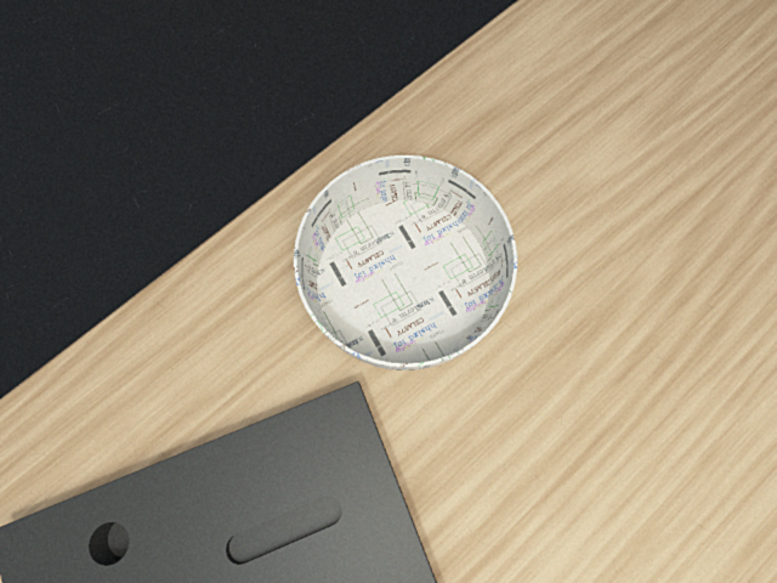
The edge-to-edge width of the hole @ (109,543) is 2.1 centimeters.
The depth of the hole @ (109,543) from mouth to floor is 2.0 centimeters.
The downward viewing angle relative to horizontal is 75 deg.
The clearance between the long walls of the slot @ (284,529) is 1.5 centimeters.
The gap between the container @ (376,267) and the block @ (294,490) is 1.1 centimeters.
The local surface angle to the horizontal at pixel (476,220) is 81 deg.
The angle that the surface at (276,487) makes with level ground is 0 deg.
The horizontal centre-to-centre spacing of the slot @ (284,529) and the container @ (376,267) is 15.7 centimeters.
